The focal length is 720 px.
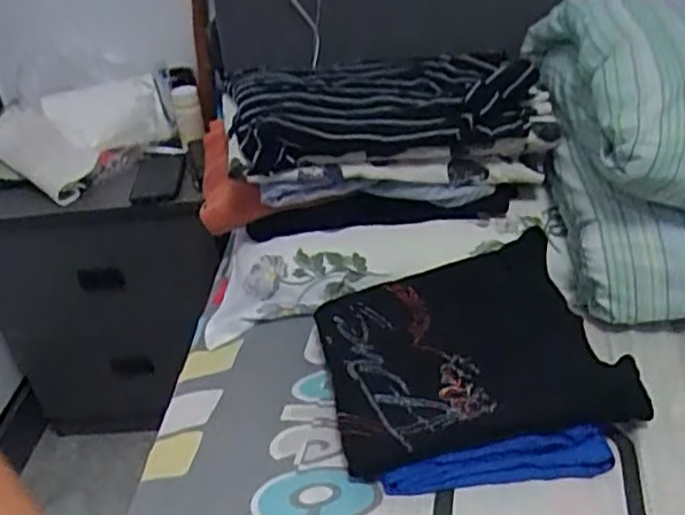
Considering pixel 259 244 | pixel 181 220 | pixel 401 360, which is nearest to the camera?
pixel 401 360

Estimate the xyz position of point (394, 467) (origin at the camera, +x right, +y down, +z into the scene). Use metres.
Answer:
(0.048, 0.192, 0.659)

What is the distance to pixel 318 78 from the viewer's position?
3.133 ft

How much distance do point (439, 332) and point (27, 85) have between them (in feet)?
3.587

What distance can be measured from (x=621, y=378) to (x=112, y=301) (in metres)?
0.949

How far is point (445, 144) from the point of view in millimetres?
861

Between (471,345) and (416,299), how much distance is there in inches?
3.80

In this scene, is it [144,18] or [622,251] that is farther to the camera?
[144,18]

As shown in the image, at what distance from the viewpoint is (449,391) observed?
707mm

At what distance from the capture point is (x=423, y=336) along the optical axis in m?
0.754

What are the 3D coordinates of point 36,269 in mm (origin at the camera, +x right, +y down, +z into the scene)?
(-567, 22, 1331)

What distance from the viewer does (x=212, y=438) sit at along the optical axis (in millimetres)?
758

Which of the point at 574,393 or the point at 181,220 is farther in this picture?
the point at 181,220

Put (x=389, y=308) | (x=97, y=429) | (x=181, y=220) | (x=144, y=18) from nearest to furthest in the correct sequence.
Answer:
(x=389, y=308), (x=181, y=220), (x=144, y=18), (x=97, y=429)

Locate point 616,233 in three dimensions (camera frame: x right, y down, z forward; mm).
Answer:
(298, -26, 782)

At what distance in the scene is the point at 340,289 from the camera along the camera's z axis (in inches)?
35.07

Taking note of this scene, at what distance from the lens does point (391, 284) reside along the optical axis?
85.6cm

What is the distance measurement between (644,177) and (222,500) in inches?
20.69

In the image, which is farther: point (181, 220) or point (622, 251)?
point (181, 220)

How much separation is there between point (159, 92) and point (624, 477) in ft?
3.471

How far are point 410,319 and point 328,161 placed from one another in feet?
0.721

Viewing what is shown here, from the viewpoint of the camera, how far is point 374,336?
2.543 ft

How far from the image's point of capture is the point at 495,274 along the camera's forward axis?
2.761 feet
